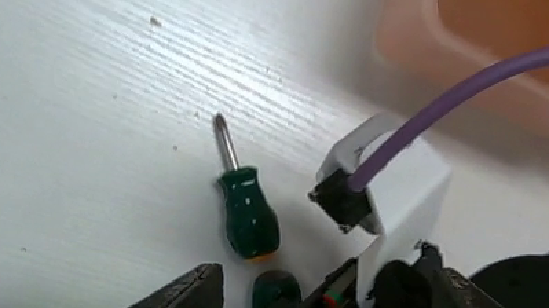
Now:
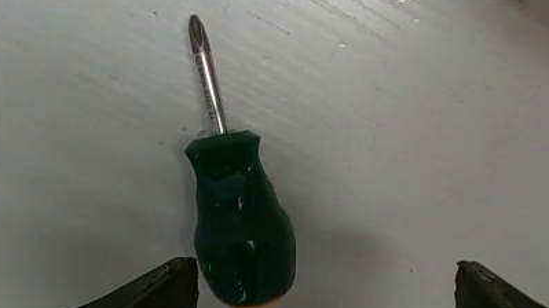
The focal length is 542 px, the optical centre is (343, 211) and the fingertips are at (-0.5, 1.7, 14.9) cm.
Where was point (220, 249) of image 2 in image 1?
[240, 226]
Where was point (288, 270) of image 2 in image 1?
[276, 237]
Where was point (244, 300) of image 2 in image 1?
[255, 253]
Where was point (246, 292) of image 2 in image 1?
[256, 249]
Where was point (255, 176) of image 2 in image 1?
[256, 187]
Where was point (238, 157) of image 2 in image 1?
[246, 179]
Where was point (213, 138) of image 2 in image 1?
[232, 171]
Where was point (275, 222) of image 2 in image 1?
[267, 211]
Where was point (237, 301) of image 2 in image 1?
[251, 255]
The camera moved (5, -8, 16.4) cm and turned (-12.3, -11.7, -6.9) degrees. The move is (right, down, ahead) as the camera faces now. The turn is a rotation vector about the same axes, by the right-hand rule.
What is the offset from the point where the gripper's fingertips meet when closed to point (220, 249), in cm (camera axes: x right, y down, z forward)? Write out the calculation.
Same point in image 1: (240, 226)
Lens distortion: small
Without the rotation = (240, 226) rotated by (12.3, 11.7, 6.9) degrees = (357, 103)
Shift in y = 103 - 249 = -146 px
Pixels from centre = 103 - 211 = -108 px
Depth = (focal length · move down - pixels from centre · move ahead) / shift = (542 · (-8) - (-108) · 16.4) / (-146) = (-4336 - (-1771.2)) / (-146) = -2564.8 / (-146) = 17.6 cm
Right of the camera = (x - centre x) · depth / focal length = (220 - 343) · 17.6 / 542 = -4.0 cm
Down from the camera = (y - centre y) · depth / focal length = (249 - 211) · 17.6 / 542 = 1.2 cm
Offset = (right, down, depth) - fingertips = (-4.0, 1.2, 17.6) - (-0.5, 1.7, 14.9) = (-3.5, -0.5, 2.7) cm
If I closed now, would that point be between the fingertips? no
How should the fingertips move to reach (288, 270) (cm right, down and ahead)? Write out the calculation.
Same point in image 1: (276, 237)
Lens distortion: small
Without the rotation = (276, 237) rotated by (12.3, 11.7, 6.9) degrees = (392, 118)
Shift in y = 118 - 270 = -152 px
Pixels from centre = 118 - 211 = -93 px
Depth = (focal length · move down - pixels from centre · move ahead) / shift = (542 · (-8) - (-93) · 16.4) / (-152) = (-4336 - (-1525.2)) / (-152) = -2810.8 / (-152) = 18.5 cm
Right of the camera = (x - centre x) · depth / focal length = (288 - 343) · 18.5 / 542 = -1.9 cm
Down from the camera = (y - centre y) · depth / focal length = (270 - 211) · 18.5 / 542 = 2.0 cm
Offset = (right, down, depth) - fingertips = (-1.9, 2.0, 18.5) - (-0.5, 1.7, 14.9) = (-1.4, 0.3, 3.6) cm
If I closed now, would that point be between the fingertips? no
